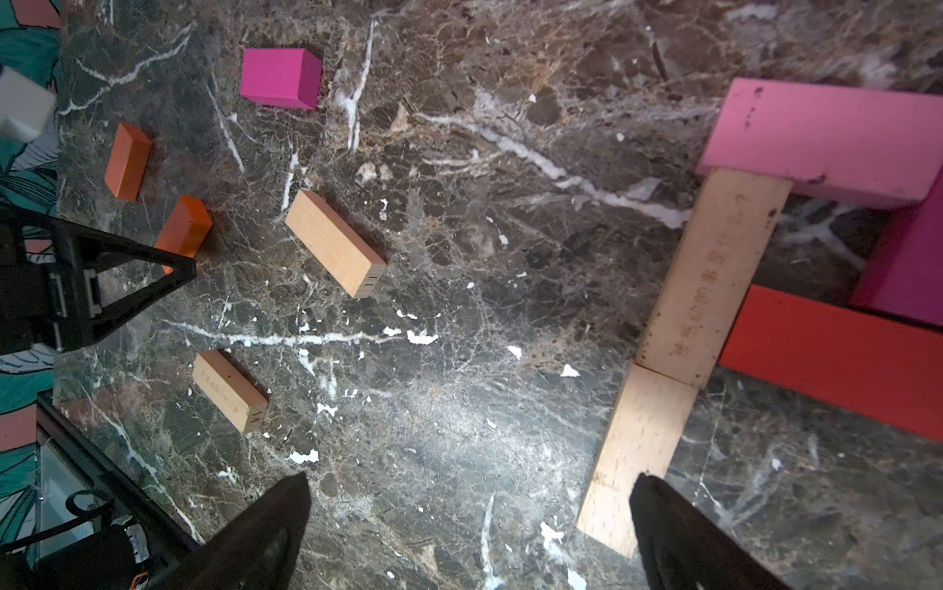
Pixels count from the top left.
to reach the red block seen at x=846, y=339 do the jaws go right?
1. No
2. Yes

2

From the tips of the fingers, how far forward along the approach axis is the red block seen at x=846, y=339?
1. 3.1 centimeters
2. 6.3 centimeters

1

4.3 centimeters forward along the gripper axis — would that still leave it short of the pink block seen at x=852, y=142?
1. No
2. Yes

2

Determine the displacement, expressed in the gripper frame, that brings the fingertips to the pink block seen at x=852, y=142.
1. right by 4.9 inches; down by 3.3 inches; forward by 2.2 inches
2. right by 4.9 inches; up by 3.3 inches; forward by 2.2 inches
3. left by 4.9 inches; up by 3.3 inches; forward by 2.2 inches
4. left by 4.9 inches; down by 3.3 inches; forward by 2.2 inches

2

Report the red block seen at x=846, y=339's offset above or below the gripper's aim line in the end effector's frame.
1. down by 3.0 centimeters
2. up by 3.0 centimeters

2

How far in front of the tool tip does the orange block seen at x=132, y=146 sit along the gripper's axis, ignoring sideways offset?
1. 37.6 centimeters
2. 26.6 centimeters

2

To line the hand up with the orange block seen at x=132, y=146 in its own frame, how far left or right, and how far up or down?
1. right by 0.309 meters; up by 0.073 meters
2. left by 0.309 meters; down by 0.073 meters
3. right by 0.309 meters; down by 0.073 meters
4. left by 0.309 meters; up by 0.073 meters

4

